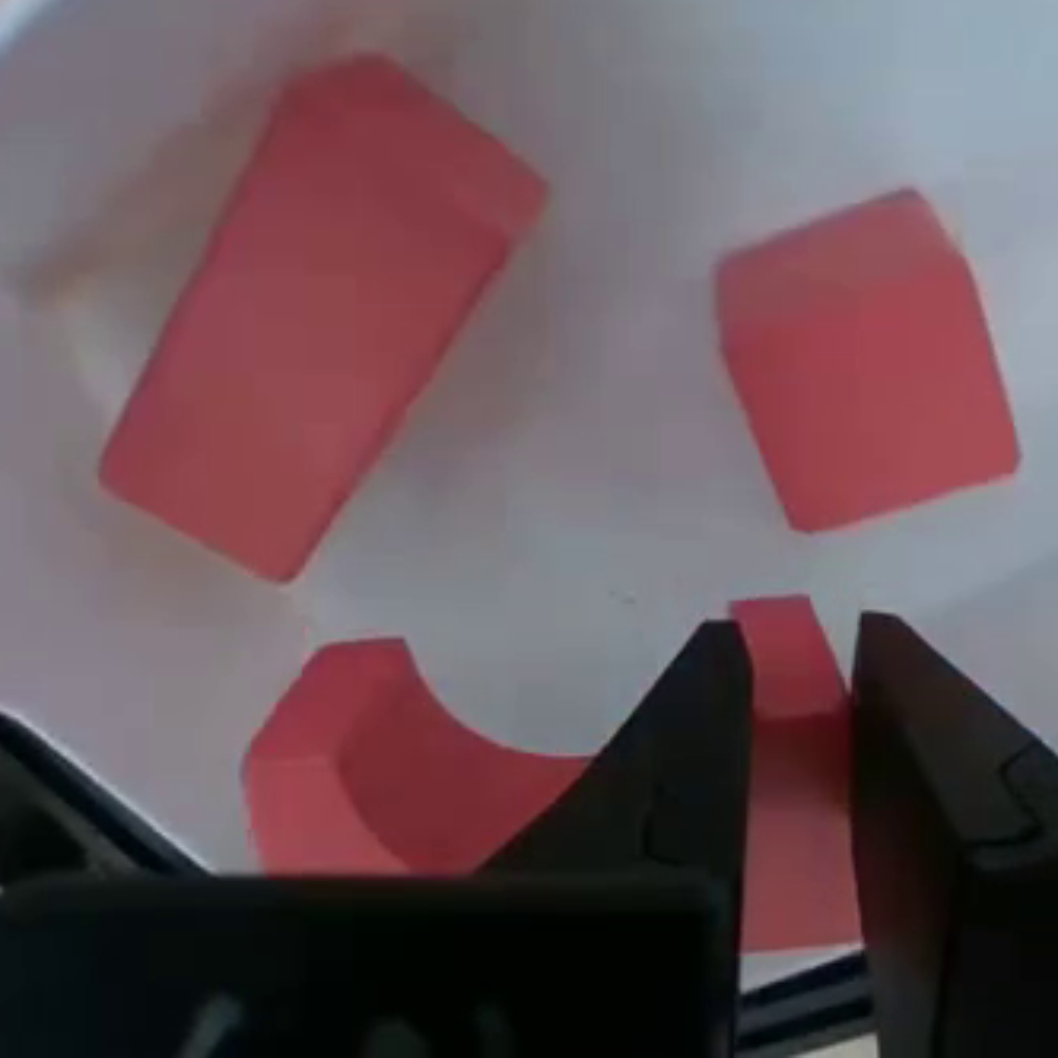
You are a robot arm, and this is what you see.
Input: Let's figure out how wide the cube seen at <865, 363> is.
Options: 88 millimeters | 52 millimeters | 31 millimeters | 150 millimeters
Output: 31 millimeters
Input: Which one is closer to the lens, the bar seen at <309, 316> or the curved block seen at <789, 627>, in this image?
Options: the curved block | the bar
Output: the curved block
